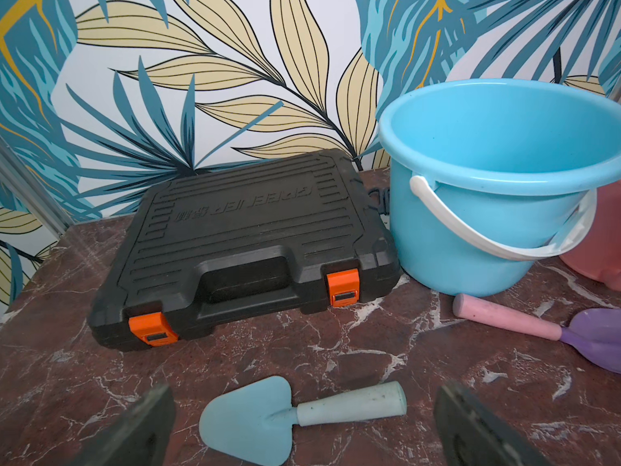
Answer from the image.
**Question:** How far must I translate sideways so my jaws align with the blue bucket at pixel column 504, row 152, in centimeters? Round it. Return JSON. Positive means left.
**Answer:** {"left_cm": -26}

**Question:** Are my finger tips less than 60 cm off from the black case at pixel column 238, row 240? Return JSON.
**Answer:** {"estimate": true}

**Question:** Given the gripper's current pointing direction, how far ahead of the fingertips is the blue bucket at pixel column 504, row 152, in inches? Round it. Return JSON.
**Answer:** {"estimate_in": 12}

